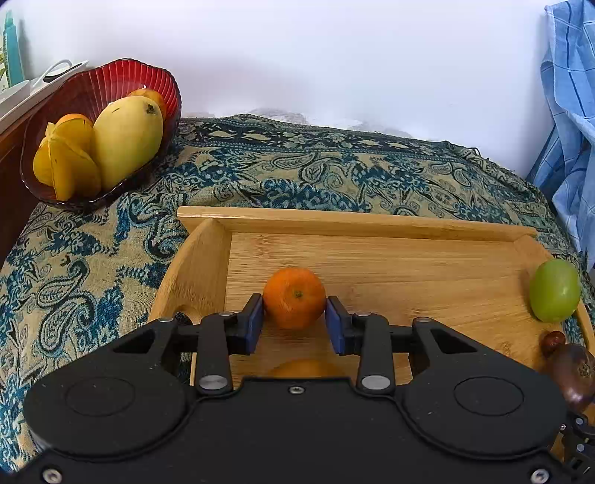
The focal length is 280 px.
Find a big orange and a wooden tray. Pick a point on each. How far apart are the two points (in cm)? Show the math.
Big orange: pixel (294, 296), depth ≈ 13.9 cm
Wooden tray: pixel (465, 274), depth ≈ 20.6 cm
Difference across the image ≈ 14.7 cm
Depth difference = 20.6 - 13.9 = 6.7 cm
Distance = √(difference across the image² + depth difference²) = √(14.7² + 6.7²) = 16.2 cm
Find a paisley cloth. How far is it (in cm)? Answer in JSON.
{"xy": [81, 278], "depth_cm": 17.4}
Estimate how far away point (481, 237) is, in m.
0.234
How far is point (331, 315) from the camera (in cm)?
12.5
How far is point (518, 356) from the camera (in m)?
0.155
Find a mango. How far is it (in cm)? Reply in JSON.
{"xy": [129, 128], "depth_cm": 20.4}
